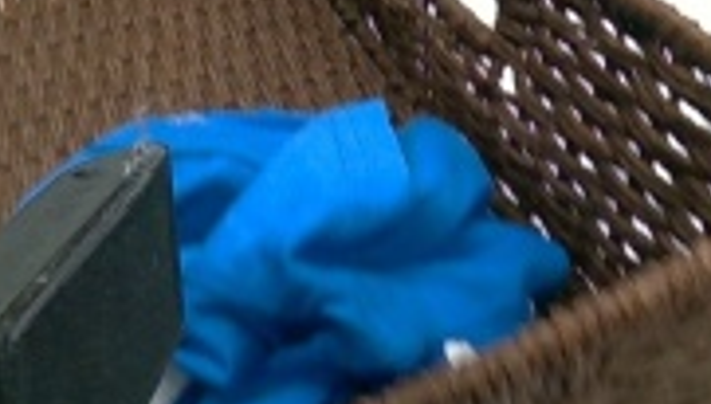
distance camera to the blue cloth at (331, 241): 22.2 cm
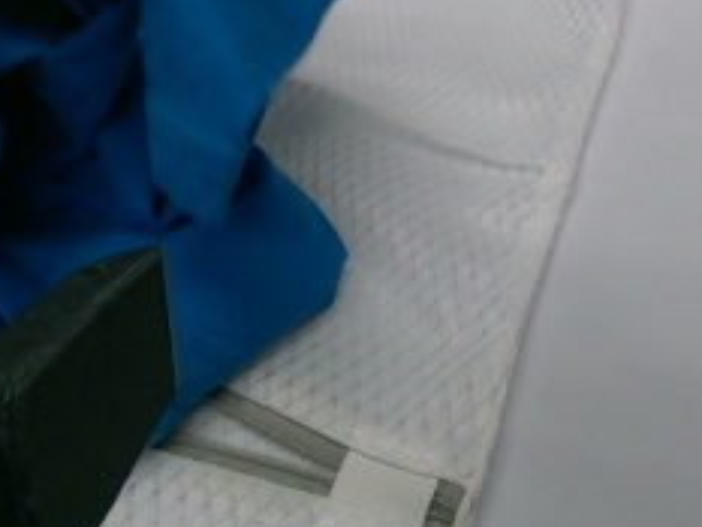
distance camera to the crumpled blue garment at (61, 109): 18.9 cm
